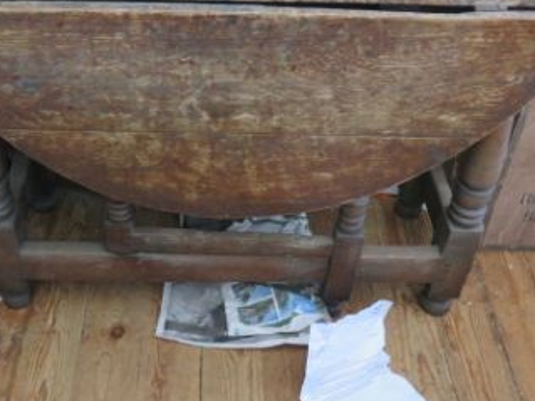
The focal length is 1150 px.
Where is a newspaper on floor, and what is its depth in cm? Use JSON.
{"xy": [242, 304], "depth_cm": 225.2}
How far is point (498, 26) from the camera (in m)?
1.773
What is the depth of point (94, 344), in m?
2.204
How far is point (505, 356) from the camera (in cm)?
219.0
